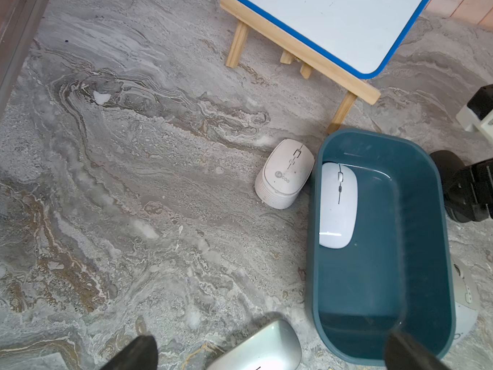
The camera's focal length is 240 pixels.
From the wooden easel, the jaws are off to the left as seen in the photo.
Looking at the image, the white mouse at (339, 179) is positioned relative to the dark teal storage box at (377, 284) in this vertical direction: up.
Horizontal move in the image needed to bring the wooden easel to the dark teal storage box at (377, 284): right.
